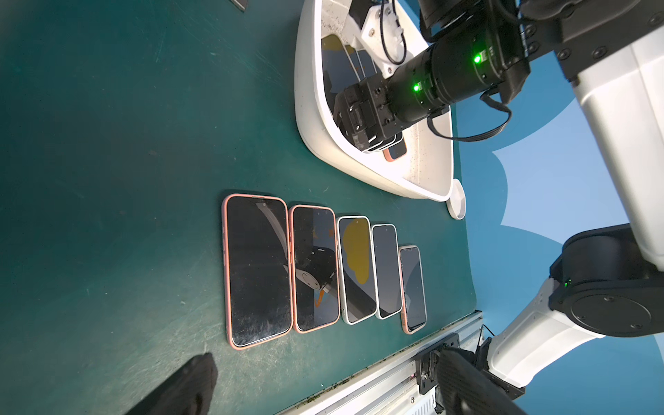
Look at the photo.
Width of the phone at (254, 217) please. ~2.9 inches
How much distance separates the camera from the phone at (254, 217)? ~10.0 inches
